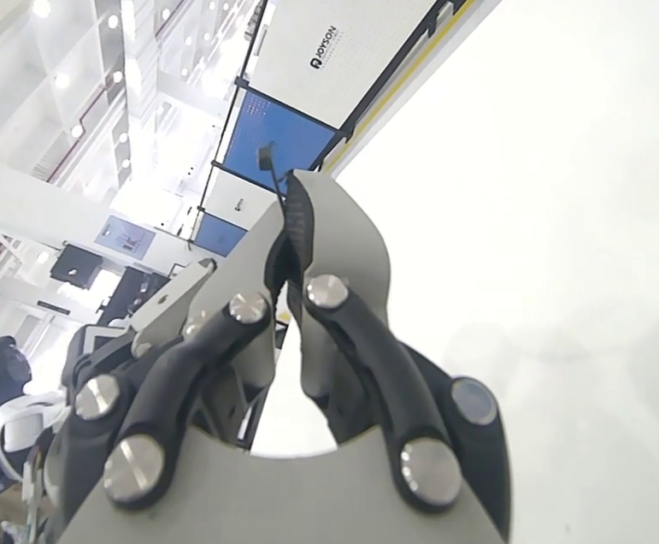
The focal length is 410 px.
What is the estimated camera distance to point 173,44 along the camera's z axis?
262.29 inches

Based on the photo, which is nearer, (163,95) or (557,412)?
(557,412)

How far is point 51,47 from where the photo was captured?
505.9 cm

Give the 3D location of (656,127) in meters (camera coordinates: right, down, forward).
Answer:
(0.166, -0.075, 0.201)

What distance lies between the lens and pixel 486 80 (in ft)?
1.18

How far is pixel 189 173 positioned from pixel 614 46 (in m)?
7.85

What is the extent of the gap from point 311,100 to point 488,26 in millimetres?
2924

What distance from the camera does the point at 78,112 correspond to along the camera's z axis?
6111mm

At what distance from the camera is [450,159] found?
37.5cm

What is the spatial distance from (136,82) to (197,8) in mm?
1914

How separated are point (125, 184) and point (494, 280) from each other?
825.2 centimetres

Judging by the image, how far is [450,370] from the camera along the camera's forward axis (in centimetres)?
28.4

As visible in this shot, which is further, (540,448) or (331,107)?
(331,107)

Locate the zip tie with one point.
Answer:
(265, 155)

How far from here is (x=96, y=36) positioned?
5544mm

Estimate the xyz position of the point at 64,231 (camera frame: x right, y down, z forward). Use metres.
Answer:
(-3.316, -0.517, 4.558)

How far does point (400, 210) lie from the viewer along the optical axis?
1.433 feet

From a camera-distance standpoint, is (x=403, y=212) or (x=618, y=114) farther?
(x=403, y=212)
